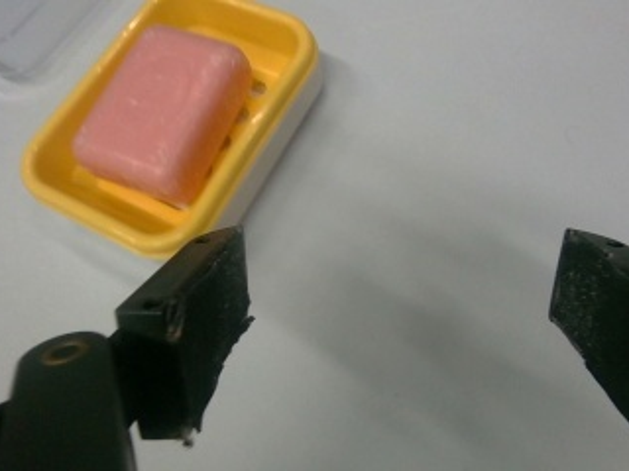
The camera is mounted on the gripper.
To move the pink soap bar farther from the frame's centre, would a right or left pan of the camera help?

right

If the robot turned its wrist camera as little as possible so that the pink soap bar just slipped out of view, would it turn left or right?

right

